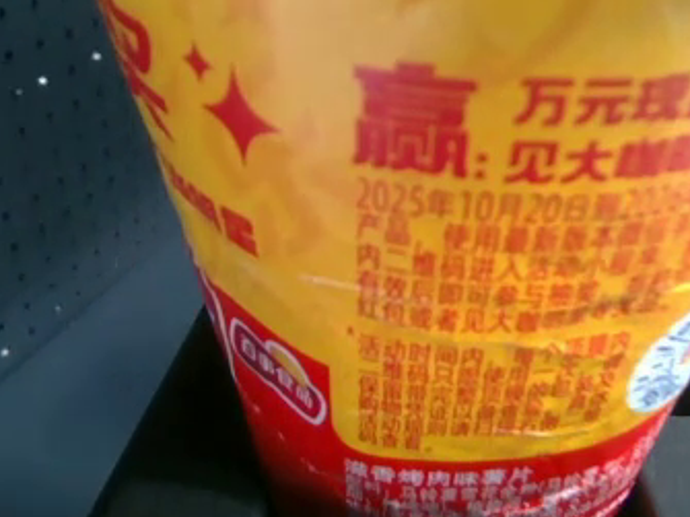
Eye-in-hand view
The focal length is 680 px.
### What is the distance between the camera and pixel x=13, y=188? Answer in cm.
Depth: 42.2 cm.

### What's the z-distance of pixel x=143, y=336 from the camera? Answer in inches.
It's 20.7 in away.

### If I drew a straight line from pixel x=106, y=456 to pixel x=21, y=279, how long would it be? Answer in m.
Close to 0.130 m.

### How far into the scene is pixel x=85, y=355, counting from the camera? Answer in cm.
About 50.2 cm.

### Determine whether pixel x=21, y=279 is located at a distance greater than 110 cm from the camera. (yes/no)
No

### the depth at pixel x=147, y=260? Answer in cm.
Pixel x=147, y=260 sits about 60.2 cm away.

